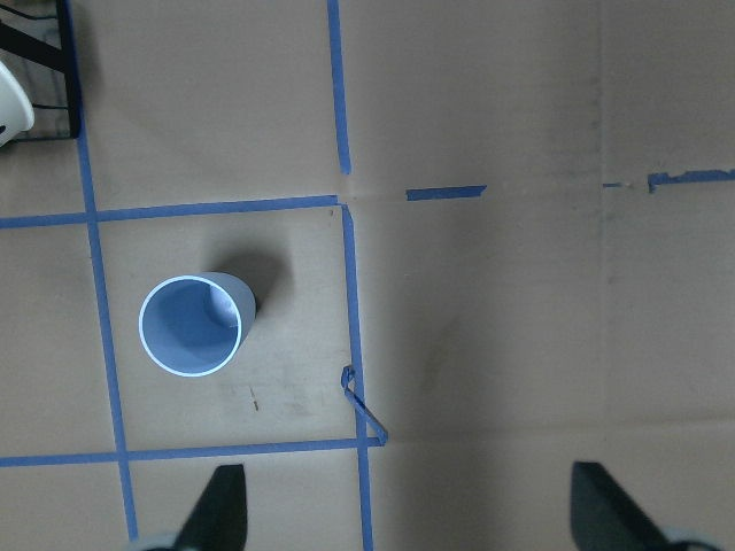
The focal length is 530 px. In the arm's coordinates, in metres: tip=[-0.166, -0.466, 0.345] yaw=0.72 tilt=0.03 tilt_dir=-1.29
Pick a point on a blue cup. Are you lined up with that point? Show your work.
Blue cup: at (195, 321)
Going straight down, the gripper lands at: (388, 290)
Offset right in the picture ~ -0.178 m
Offset up in the picture ~ -0.025 m
Picture right, in the arm's axes = (cos(yaw), sin(yaw)) = (cos(0.72), sin(0.72)) = (0.752, 0.659)
Picture up, in the arm's axes = (-sin(yaw), cos(yaw)) = (-0.659, 0.752)
Move = offset right * picture right + offset up * picture up = -0.178 * (0.752, 0.659) + (-0.025) * (-0.659, 0.752) = (-0.117, -0.136) m
New position = tip + move = (-0.166, -0.466) + (-0.117, -0.136) = (-0.283, -0.602) m
Distance to move = sqrt((-0.117)**2 + (-0.136)**2) = 0.179 m
Lined up (within 0.02 m)? 0.179 >= 0.02, so no
